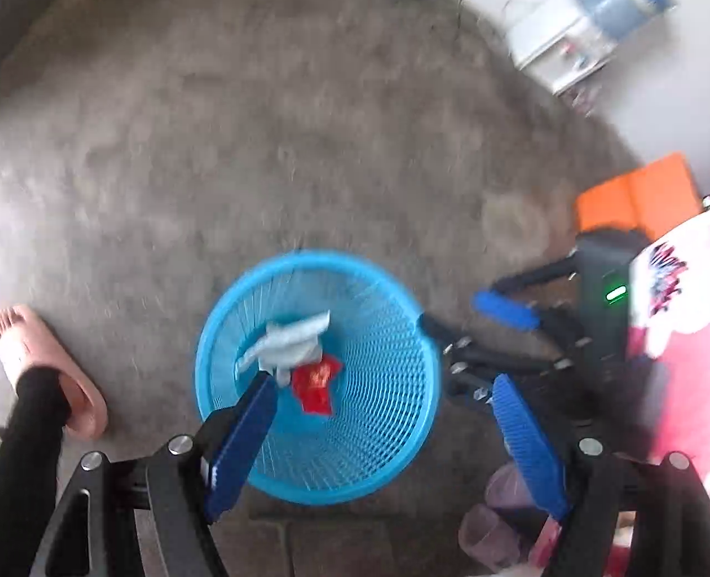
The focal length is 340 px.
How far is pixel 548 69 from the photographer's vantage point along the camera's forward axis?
3.296 feet

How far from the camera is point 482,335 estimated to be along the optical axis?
72.1cm

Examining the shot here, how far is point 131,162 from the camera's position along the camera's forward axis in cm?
50.3

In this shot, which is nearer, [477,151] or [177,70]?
[177,70]

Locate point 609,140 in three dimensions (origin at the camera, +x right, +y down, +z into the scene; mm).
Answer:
(1346, -809, 1313)

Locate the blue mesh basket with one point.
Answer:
(381, 450)

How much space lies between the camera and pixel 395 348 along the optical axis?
1.390ft

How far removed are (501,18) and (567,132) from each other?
593mm

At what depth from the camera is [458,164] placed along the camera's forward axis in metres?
0.791

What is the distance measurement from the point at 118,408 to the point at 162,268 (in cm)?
24.7

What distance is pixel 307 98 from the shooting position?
66.3 centimetres

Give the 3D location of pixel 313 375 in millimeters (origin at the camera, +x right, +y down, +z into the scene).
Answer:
(-61, 126, 482)

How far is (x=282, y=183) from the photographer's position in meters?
0.610

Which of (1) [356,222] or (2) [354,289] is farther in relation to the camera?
(1) [356,222]

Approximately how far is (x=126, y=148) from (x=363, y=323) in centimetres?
55.1

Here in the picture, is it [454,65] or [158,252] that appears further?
[454,65]

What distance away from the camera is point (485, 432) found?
67.2 cm

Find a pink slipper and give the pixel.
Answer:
(46,345)

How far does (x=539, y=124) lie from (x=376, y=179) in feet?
2.621
